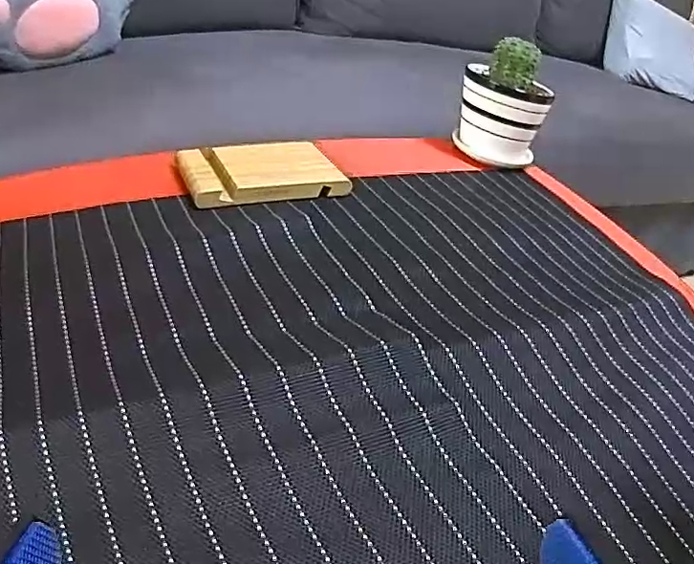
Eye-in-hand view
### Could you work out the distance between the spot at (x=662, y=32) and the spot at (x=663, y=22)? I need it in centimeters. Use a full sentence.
The spot at (x=662, y=32) and the spot at (x=663, y=22) sit about 3 centimeters from each other.

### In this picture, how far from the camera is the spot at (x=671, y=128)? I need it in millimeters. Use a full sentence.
The spot at (x=671, y=128) sits 1145 millimeters from the camera.

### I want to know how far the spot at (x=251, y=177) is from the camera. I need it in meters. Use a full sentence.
Seen from the camera, the spot at (x=251, y=177) lies at a depth of 0.45 meters.

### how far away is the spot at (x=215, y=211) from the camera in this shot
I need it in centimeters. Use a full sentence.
In camera coordinates, the spot at (x=215, y=211) has a depth of 43 centimeters.

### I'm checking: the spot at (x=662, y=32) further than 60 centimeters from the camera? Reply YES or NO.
YES

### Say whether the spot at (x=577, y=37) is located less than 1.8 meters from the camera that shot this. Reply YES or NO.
YES

